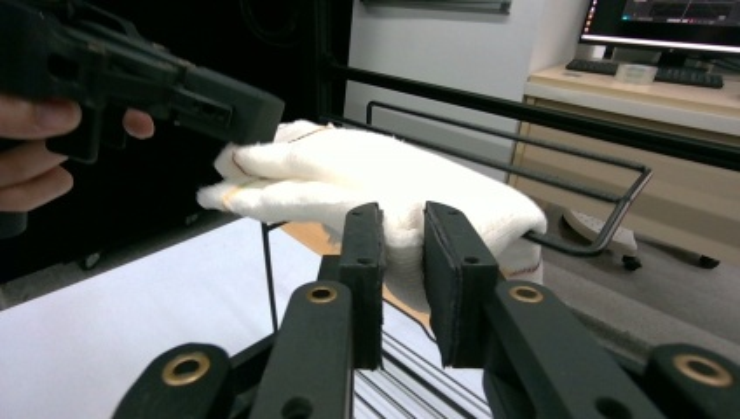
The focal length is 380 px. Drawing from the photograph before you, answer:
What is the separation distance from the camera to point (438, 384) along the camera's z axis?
1.234ft

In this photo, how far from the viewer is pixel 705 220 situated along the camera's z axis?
1069mm

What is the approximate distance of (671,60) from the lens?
1.36 m

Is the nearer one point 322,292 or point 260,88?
point 322,292

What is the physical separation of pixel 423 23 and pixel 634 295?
1.29 m

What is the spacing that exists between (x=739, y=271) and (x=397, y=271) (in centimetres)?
209.3

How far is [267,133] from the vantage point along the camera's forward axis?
166 millimetres

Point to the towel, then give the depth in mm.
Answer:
[367, 175], 124 mm

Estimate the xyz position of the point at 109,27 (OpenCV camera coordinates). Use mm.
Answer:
(-117, -82, 169)

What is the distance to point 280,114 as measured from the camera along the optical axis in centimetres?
16.6

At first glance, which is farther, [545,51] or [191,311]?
[545,51]

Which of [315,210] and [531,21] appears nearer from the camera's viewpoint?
[315,210]

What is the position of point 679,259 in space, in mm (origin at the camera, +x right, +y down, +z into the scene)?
(1322, 214, 1602)

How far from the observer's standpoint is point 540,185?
1359mm

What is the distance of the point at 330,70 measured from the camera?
141.8 centimetres

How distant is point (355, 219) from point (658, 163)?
52.21 inches

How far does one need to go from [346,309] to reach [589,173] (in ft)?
4.56

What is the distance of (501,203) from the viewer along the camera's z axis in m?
0.11
